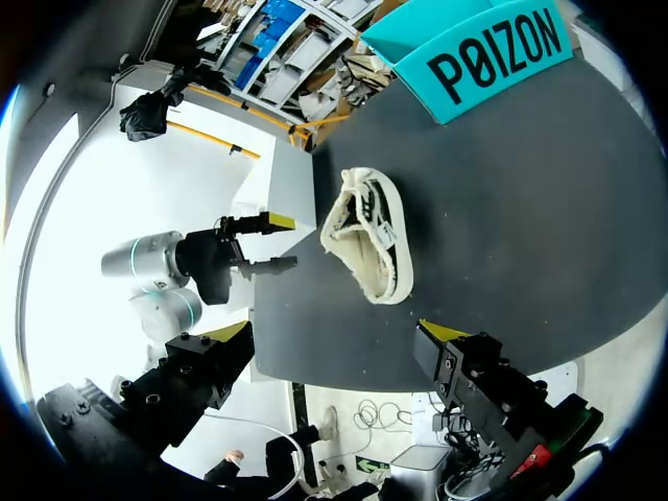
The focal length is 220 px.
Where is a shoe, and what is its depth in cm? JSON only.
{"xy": [381, 230], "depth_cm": 31.0}
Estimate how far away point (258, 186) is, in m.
0.743
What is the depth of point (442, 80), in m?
0.241
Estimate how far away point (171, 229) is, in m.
1.340
